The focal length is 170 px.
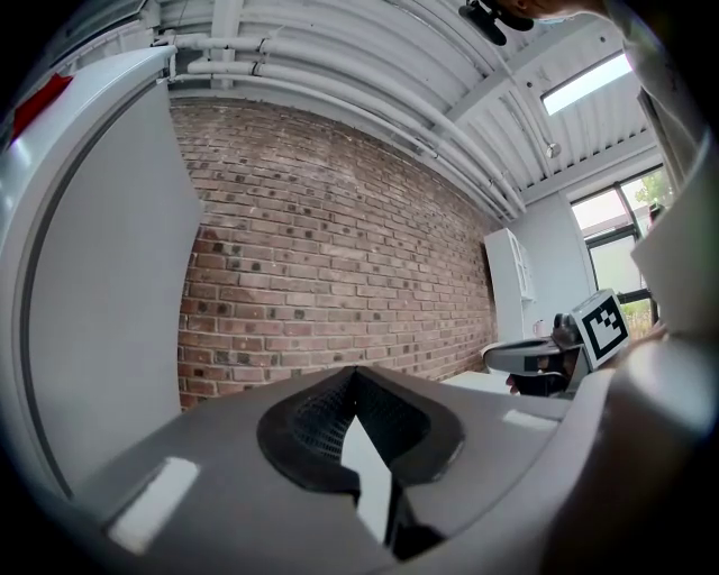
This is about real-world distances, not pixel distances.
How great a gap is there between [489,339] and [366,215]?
1.589 m

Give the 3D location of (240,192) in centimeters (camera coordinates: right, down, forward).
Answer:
(-52.1, -41.9, 62.5)

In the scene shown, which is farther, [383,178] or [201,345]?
[383,178]

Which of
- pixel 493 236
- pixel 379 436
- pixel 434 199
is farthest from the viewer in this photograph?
pixel 493 236

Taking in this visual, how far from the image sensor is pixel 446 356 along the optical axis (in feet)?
3.349

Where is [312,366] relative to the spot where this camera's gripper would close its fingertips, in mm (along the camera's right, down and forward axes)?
(-187, 271, 530)

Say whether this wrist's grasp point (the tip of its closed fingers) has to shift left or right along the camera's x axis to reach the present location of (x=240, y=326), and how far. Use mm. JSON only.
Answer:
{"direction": "left", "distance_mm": 434}

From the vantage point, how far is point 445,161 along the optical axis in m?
1.330

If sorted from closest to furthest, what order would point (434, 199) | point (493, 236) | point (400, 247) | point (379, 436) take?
point (379, 436)
point (400, 247)
point (434, 199)
point (493, 236)

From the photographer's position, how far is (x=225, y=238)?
0.572 metres

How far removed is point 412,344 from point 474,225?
5.377 ft

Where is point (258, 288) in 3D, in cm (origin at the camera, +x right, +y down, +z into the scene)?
(-37.8, 0.8, 60.5)

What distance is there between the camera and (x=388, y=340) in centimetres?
82.6

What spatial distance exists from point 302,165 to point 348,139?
0.512 m

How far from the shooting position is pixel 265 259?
63.5 centimetres

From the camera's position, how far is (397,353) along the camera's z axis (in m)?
0.839

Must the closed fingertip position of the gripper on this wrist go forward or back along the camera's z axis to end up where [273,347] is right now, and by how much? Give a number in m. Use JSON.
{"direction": "forward", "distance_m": 0.479}

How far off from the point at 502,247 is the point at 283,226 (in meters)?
1.882

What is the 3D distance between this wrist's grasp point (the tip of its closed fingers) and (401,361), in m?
0.839

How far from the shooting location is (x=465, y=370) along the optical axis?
111.2 cm

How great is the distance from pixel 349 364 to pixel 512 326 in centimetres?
152.0

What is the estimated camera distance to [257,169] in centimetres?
67.7

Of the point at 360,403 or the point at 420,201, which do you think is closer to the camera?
the point at 360,403

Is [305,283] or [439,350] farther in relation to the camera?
[439,350]

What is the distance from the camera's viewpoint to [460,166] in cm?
141.7

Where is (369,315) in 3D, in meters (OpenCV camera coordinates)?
(0.054, 0.138, 0.802)

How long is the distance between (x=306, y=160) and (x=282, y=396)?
1.090 meters
